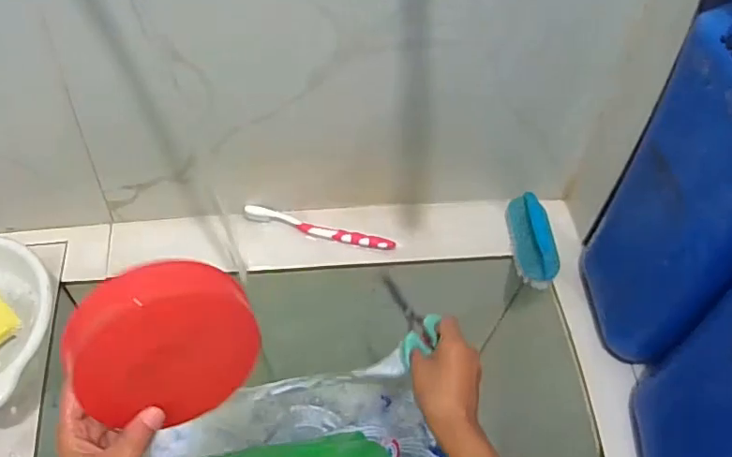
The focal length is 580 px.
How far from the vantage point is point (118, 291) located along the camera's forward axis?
1.001ft

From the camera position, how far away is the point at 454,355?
0.528 m

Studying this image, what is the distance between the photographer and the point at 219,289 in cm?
33.6

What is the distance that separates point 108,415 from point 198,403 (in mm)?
59

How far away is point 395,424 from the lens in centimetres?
90.9

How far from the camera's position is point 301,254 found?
0.658m

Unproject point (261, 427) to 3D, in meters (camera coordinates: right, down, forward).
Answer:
(-0.159, 0.318, 0.875)

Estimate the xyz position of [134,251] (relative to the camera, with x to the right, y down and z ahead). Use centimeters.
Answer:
(-26.7, 2.5, 63.2)

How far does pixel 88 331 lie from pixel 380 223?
44.3cm

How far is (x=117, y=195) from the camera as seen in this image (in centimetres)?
62.8

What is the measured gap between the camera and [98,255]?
0.628 meters

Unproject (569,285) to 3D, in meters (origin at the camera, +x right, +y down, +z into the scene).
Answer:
(0.252, 0.065, 0.679)

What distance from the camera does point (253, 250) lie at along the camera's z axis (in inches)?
25.78

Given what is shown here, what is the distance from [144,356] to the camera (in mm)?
314

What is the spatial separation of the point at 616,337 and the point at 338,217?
0.359 m
